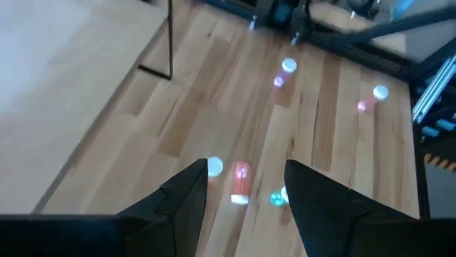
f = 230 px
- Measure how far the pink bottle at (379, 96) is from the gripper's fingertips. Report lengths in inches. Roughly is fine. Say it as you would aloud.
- Eighteen inches.
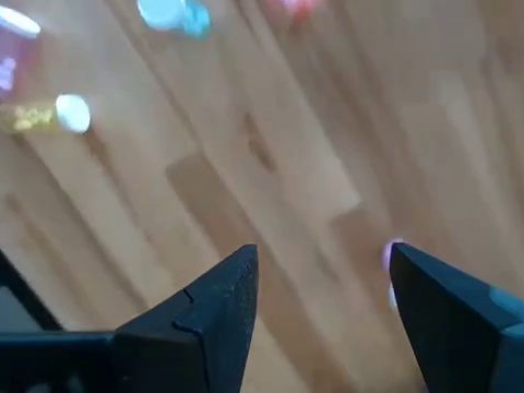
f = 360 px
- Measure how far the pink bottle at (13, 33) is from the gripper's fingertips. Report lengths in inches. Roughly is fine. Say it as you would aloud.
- Twelve inches.
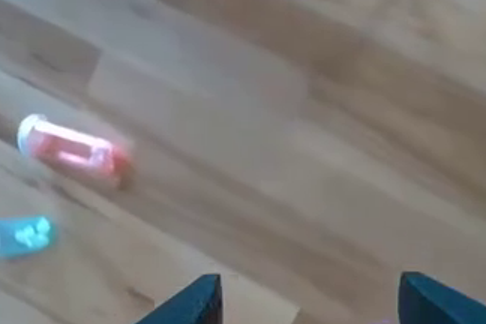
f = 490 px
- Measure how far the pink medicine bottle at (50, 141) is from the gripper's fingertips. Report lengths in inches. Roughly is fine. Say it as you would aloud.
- Eleven inches.
